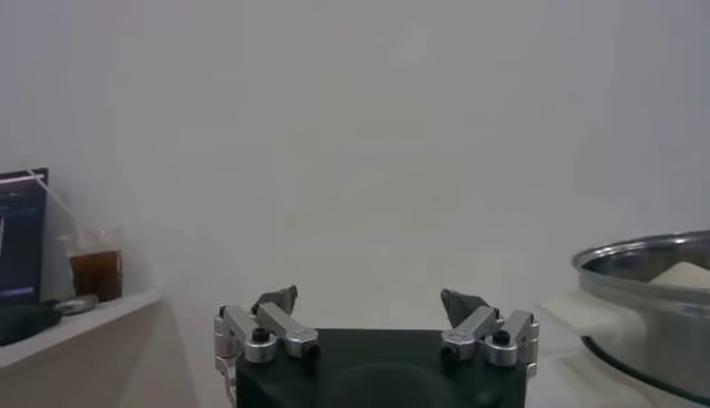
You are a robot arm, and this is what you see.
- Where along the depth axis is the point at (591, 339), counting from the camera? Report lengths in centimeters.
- Depth: 32.0 cm.
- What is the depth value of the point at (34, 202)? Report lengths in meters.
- Close to 0.673 m.
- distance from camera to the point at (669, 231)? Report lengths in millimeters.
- About 612 mm from the camera.
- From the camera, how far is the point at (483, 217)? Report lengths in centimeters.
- Somewhere near 63.0 cm.
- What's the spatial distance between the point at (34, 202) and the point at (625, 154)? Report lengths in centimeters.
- About 106.1 cm, straight-line.
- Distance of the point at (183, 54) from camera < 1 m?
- Yes
